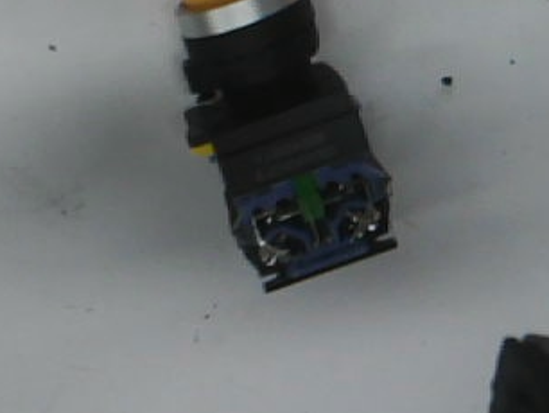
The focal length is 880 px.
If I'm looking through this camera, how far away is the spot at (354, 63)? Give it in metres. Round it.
0.21 metres.

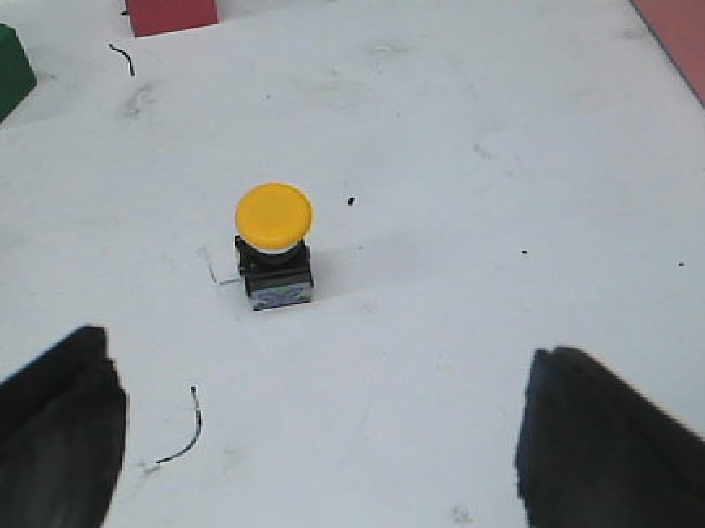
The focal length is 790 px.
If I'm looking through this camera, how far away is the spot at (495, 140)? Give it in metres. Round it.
0.51 metres.

